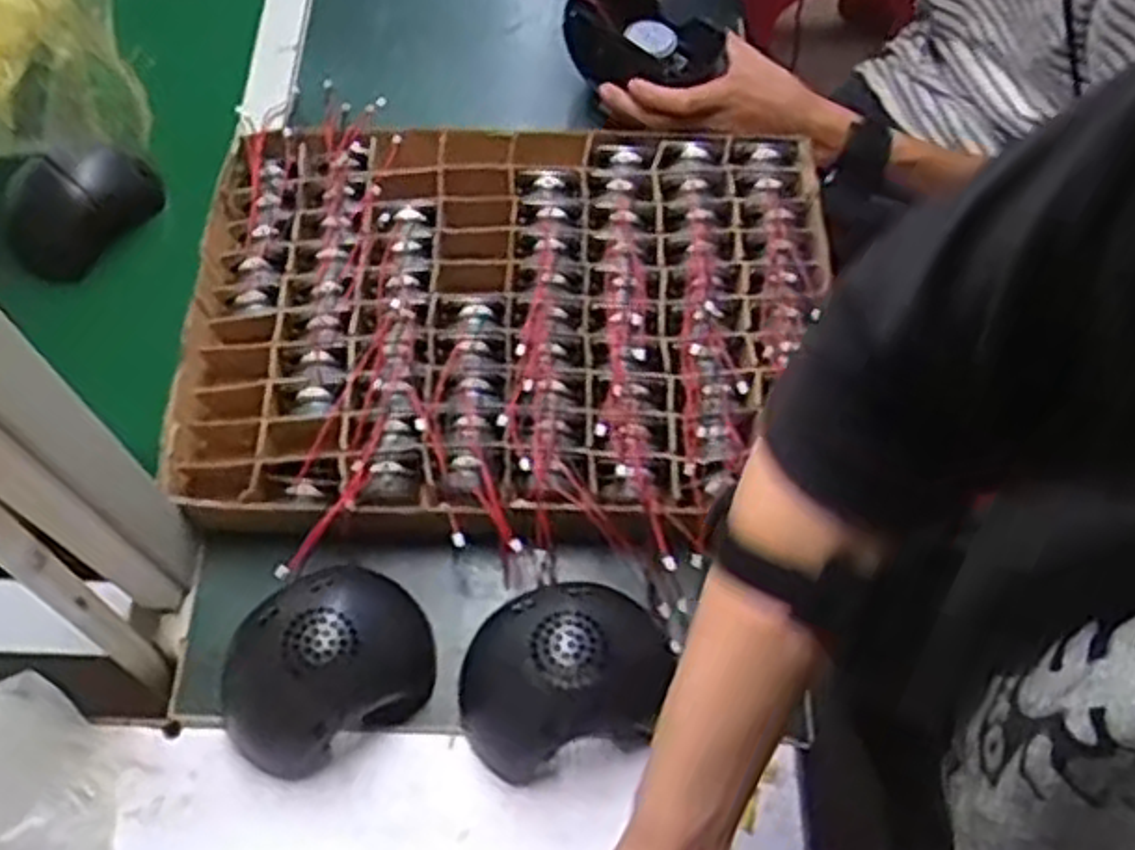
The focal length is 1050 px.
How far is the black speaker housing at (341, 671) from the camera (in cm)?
63.9
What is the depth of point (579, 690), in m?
0.591
